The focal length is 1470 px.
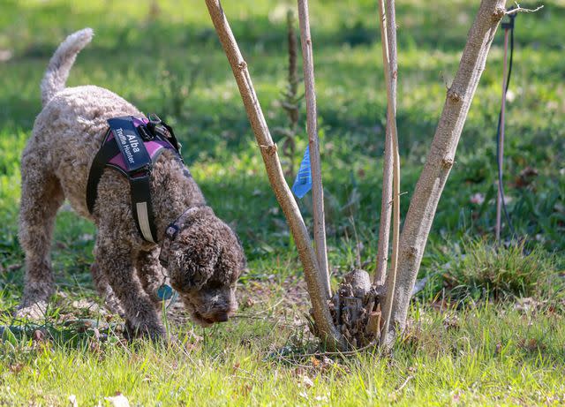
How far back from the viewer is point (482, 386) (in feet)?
20.5

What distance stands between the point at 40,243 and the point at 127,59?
40.5 feet

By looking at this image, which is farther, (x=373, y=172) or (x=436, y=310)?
(x=373, y=172)

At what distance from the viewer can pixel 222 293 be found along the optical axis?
294 inches

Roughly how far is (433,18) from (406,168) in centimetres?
1287

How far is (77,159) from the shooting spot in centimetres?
841

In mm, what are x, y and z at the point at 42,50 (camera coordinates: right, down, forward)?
(-3665, -2336, 22547)

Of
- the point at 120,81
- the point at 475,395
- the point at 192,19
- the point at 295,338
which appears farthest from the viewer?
the point at 192,19

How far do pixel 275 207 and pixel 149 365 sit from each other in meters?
5.04

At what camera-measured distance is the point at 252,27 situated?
23.9 meters

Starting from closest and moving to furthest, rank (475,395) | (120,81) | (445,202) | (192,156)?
(475,395) → (445,202) → (192,156) → (120,81)

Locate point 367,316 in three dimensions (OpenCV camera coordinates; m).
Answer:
(0.40, 0.54, 7.00)

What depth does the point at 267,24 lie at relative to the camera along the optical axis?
24.3m

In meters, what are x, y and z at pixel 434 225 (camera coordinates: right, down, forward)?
(1.10, 0.16, 10.62)

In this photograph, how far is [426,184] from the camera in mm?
6645

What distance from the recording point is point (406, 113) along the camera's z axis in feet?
50.5

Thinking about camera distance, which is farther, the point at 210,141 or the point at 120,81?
the point at 120,81

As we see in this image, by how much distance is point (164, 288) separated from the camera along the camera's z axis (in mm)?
7441

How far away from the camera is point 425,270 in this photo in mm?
9391

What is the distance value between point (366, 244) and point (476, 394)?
4054mm

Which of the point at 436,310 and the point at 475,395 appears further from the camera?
the point at 436,310

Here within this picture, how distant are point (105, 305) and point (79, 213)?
1.91 feet

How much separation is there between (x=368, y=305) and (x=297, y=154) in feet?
19.5
